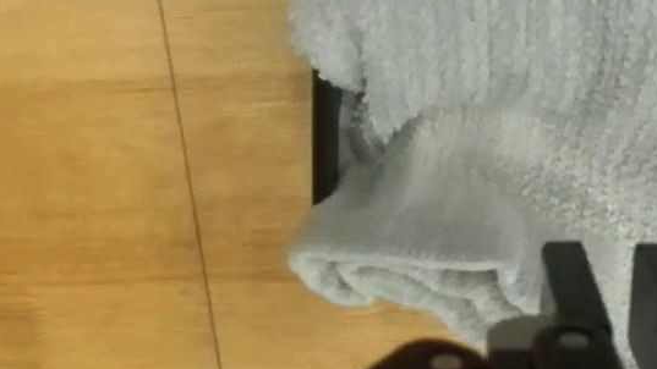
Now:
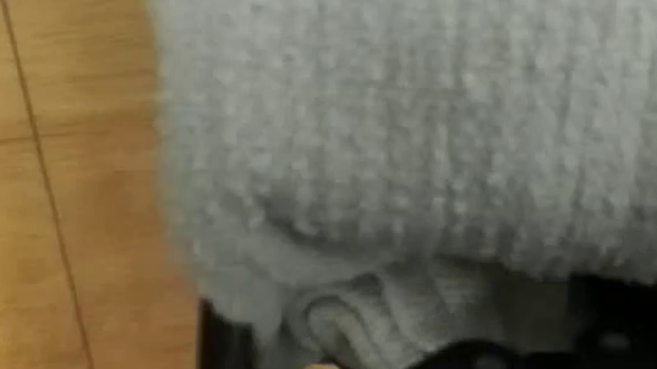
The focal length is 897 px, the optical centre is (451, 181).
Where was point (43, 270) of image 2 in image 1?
[173, 181]
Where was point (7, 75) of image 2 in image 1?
[157, 43]
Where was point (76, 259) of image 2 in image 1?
[196, 176]
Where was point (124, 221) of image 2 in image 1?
[230, 152]
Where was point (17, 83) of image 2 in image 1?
[164, 50]
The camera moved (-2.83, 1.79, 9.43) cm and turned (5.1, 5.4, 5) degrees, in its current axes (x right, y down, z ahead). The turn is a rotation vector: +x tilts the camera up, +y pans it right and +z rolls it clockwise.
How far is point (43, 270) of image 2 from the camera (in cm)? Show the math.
Same point in image 1: (173, 181)
Lens distortion: small
With the camera's turn undone = (173, 181) rotated by (-5.1, -5.4, -5) degrees = (80, 291)
Shift in x = 80 - 43 = 37 px
Pixels from centre = 80 - 451 = -371 px
Depth = (focal length * move right - pixels from centre * move ahead) / shift = (897 * (-2.83) - (-371) * 9.43) / 37 = (-2538.51 - (-3498.53)) / 37 = 960.02 / 37 = 25.9 cm
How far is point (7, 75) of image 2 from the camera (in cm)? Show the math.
Same point in image 1: (157, 43)
Lens distortion: small
With the camera's turn undone = (157, 43) rotated by (-5.1, -5.4, -5) degrees = (55, 151)
Shift in y = 151 - 75 = 76 px
Pixels from centre = 151 - 181 = -30 px
Depth = (focal length * move down - pixels from centre * move ahead) / shift = (897 * 1.79 - (-30) * 9.43) / 76 = (1605.63 - (-282.9)) / 76 = 1888.53 / 76 = 24.8 cm
